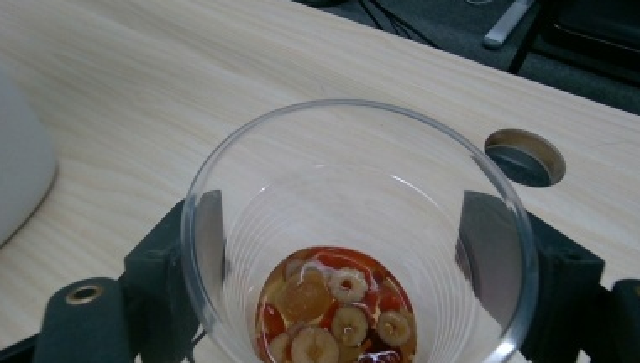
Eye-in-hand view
Work out how far the spot at pixel [4, 162] is from the camera's viewpoint. Round it. Answer in a sentence.

Relative to the camera, the spot at pixel [4, 162] sits at a depth of 17 cm.

Next, the distance between the spot at pixel [4, 162] and the spot at pixel [7, 227]. Round it. Answer in a sentence.

Measured in 3D, the distance from the spot at pixel [4, 162] to the spot at pixel [7, 227] is 3 cm.

How much distance separates the camera from the spot at pixel [451, 115]? Round it. Answer in a sentence.

Relative to the camera, the spot at pixel [451, 115] sits at a depth of 26 cm.

How far away from the viewer does the spot at pixel [36, 29] sit? Round it. Answer in a sentence.

The scene depth at the spot at pixel [36, 29] is 30 cm.

Is it the case that the spot at pixel [482, 54] is closer to the camera than the spot at pixel [7, 227]? Answer yes or no.

no

